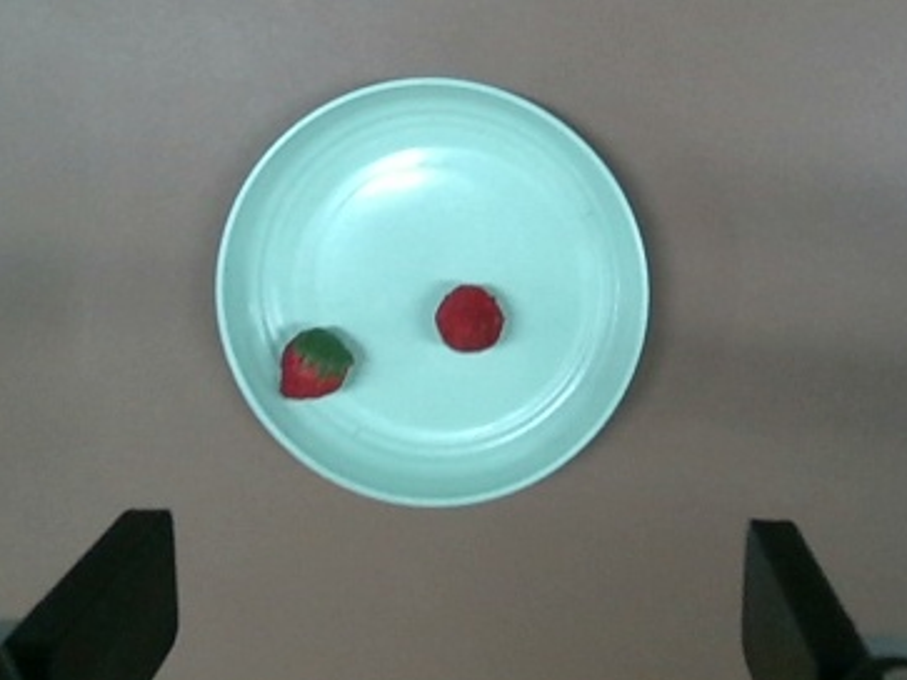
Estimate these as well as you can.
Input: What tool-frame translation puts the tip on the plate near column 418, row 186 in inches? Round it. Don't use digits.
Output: two inches to the left, two inches up, twelve inches forward
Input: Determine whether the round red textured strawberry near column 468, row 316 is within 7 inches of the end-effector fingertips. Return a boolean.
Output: false
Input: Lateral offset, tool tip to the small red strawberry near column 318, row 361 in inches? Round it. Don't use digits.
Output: three inches to the left
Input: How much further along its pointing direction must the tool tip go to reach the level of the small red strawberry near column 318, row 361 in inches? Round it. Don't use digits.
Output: eleven inches
